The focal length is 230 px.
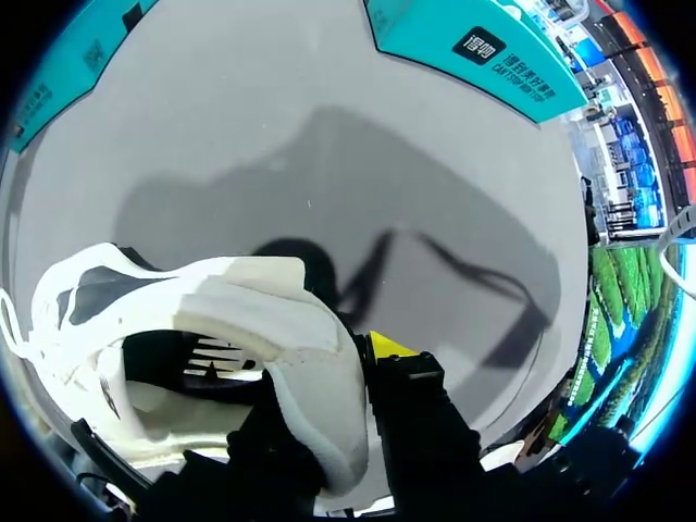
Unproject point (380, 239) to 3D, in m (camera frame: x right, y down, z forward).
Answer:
(0.022, -0.009, 0.191)

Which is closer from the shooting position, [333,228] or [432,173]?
[333,228]

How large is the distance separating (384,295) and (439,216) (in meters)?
0.09

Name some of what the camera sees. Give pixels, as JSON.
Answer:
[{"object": "heel collar", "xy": [315, 326]}]

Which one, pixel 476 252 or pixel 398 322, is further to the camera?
pixel 476 252

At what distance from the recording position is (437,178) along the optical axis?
0.21 meters

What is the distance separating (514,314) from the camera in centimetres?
24.7

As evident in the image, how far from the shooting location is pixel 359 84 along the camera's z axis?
0.19m

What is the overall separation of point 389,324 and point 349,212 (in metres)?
0.10

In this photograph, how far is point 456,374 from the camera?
0.703 ft

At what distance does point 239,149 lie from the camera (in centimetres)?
15.8

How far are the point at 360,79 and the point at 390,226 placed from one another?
15.7 centimetres

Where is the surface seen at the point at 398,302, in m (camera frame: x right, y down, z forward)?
(0.039, 0.046, 0.194)

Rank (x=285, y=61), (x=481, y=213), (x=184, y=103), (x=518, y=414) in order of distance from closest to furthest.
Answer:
1. (x=184, y=103)
2. (x=285, y=61)
3. (x=481, y=213)
4. (x=518, y=414)

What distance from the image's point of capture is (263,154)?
0.538 ft

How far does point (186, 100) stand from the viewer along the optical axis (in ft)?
0.46

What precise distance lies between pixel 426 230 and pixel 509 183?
0.17 meters

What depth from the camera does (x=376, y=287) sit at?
0.620 feet
